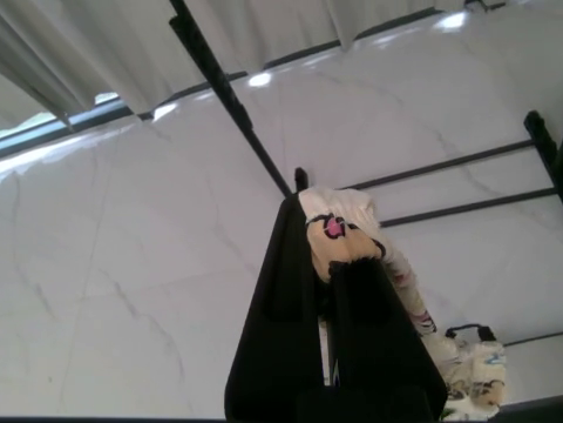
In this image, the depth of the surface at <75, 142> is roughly 71.6 in.
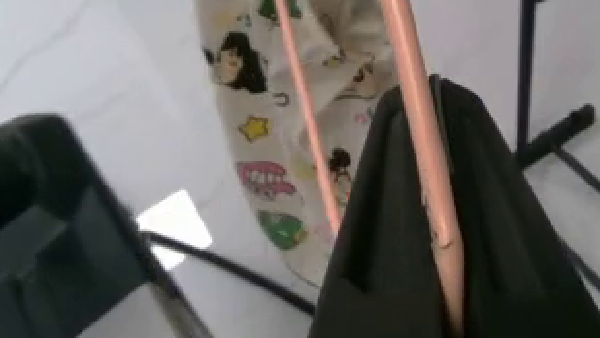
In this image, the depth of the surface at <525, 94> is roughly 43.0 in.
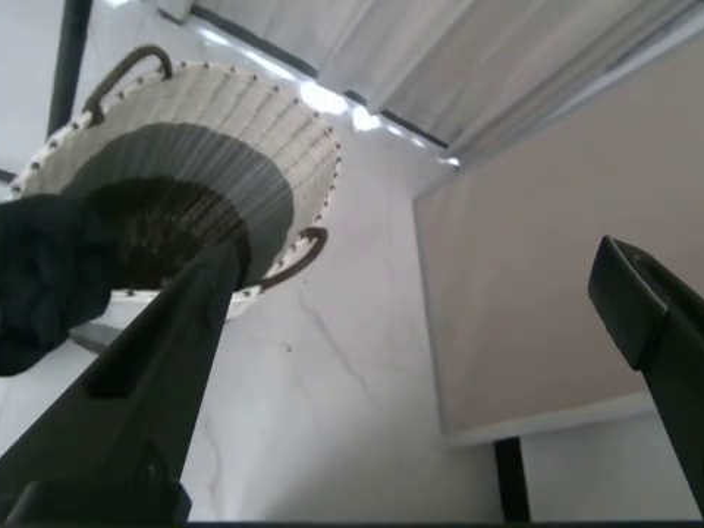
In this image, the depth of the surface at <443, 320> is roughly 54.0 in.
